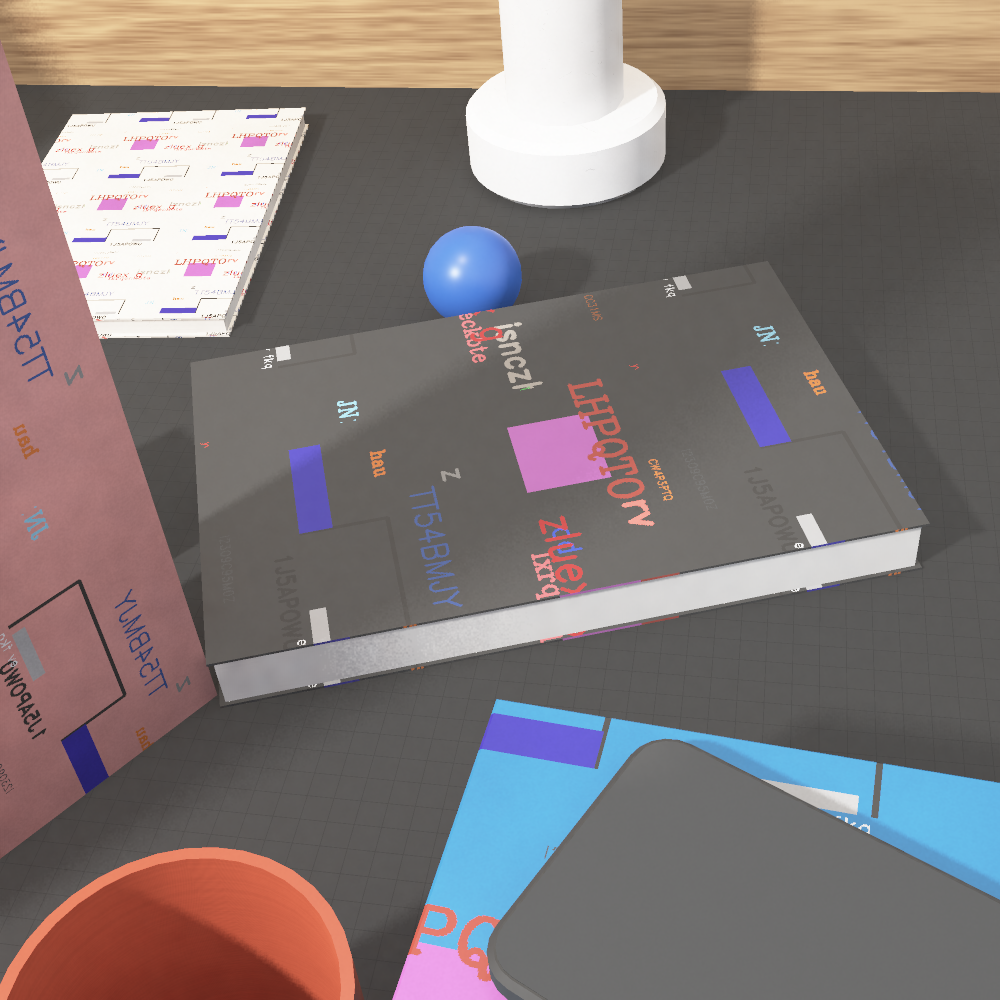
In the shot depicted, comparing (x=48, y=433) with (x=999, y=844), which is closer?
(x=999, y=844)

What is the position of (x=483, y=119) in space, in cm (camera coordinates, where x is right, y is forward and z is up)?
(-0.8, 68.7, 18.5)

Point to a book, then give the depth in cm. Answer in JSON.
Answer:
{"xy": [170, 212], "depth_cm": 69.2}

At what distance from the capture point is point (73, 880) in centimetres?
42.7

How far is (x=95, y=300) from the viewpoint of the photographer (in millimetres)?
640

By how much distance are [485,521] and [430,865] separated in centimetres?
12.7

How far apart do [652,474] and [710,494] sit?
2.3 centimetres

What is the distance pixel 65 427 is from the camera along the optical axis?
1.247 feet

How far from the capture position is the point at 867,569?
1.611 feet

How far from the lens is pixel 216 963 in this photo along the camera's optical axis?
1.190ft

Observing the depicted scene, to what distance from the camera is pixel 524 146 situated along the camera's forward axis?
668 millimetres

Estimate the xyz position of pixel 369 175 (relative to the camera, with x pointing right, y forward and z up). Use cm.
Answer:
(-6.7, 72.5, 16.7)

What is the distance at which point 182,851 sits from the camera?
33.3 cm

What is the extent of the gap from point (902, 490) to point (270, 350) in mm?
258

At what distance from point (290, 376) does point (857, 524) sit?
23.1cm

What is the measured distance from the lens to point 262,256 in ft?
2.219

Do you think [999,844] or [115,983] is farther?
[115,983]

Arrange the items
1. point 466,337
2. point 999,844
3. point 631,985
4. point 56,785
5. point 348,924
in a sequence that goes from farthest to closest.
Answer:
point 466,337, point 56,785, point 348,924, point 999,844, point 631,985
